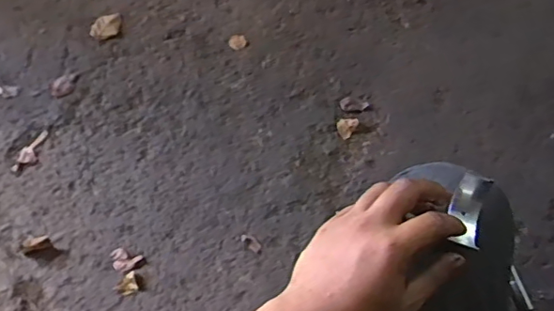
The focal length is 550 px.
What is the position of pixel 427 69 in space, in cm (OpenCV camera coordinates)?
(32.3, -18.4, 114.6)

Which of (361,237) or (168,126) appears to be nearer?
(361,237)

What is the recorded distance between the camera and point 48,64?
122.5cm

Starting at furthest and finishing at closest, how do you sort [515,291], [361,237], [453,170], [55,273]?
[55,273] → [515,291] → [453,170] → [361,237]

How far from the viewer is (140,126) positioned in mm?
1139

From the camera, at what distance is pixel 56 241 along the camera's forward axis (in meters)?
1.044

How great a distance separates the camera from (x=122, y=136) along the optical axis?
3.707ft

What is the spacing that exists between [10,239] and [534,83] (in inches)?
40.58

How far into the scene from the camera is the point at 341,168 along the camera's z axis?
3.457 feet

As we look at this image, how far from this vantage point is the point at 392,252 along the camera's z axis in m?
0.377

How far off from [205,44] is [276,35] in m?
0.153

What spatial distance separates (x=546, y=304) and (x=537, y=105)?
40.3cm

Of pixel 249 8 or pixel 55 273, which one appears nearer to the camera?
pixel 55 273

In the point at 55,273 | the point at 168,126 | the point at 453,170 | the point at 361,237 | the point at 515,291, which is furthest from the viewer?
the point at 168,126

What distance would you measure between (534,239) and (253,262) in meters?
0.517

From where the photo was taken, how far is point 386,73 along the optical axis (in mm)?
1155

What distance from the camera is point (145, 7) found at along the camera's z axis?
4.177 ft

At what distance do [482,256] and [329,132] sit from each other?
45.9cm

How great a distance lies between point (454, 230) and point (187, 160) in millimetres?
757

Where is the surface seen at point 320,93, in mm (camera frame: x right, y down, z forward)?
(91, -128, 1130)

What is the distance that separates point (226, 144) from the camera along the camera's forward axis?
43.23 inches

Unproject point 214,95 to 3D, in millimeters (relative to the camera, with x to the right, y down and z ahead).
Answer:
(-124, -123, 1146)

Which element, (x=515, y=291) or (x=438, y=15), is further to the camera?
(x=438, y=15)
